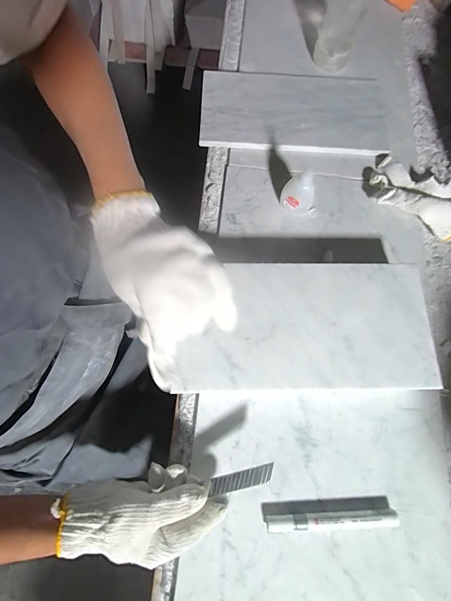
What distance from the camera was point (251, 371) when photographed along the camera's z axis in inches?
12.91

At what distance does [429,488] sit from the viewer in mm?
351

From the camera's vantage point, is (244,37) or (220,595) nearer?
(220,595)

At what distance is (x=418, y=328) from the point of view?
35.4cm

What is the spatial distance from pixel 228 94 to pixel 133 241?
1.302 feet

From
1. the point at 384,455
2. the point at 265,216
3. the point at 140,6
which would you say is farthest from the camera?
the point at 140,6

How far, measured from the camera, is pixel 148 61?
4.548 ft

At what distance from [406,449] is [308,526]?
150 mm

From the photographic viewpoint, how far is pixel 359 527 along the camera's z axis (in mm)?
326

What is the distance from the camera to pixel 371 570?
32.4 cm

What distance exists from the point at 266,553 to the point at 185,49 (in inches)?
70.85

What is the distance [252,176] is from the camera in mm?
463

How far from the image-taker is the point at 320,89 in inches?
19.95

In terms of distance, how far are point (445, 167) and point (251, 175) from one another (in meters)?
0.329

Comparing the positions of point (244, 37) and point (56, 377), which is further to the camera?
point (244, 37)

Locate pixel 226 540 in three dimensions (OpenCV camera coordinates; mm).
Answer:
(2, 262, 325)

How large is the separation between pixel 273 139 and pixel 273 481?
18.91 inches

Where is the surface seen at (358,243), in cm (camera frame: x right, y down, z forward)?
(19.6, -8.5, 43.8)

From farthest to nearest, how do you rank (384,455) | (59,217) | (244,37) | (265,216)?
(244,37) → (265,216) → (384,455) → (59,217)

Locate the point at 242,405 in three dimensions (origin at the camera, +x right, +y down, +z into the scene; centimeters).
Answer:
(2.1, 13.0, 36.7)

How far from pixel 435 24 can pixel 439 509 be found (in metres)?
0.863

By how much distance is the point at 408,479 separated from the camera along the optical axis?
0.351m

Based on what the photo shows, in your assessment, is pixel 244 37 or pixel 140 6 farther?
pixel 140 6
